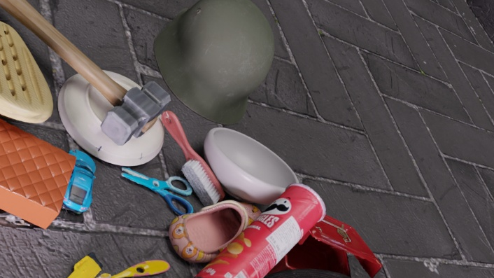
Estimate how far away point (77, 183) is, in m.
0.874
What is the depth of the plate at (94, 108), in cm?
99.6
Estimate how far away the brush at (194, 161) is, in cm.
102.1
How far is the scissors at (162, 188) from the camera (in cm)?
98.7
